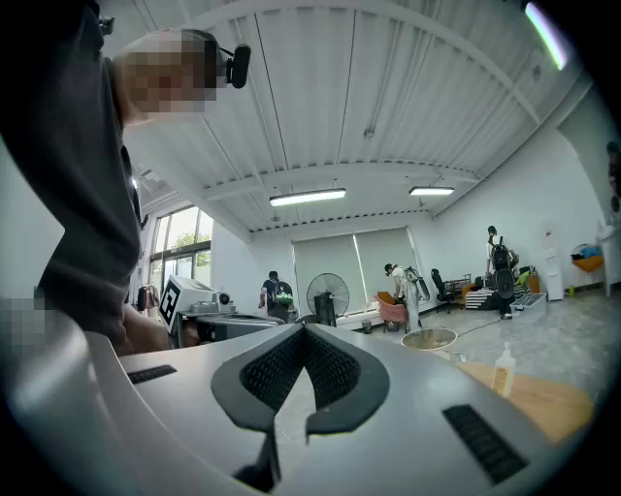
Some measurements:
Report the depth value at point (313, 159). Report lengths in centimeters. 183.4 centimeters.
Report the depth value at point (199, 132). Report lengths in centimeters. 111.2 centimeters.
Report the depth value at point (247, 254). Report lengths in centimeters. 373.5 centimeters.
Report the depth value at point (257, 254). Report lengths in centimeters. 374.4 centimeters.
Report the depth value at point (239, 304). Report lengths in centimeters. 341.4 centimeters.
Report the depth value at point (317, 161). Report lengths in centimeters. 187.4 centimeters.
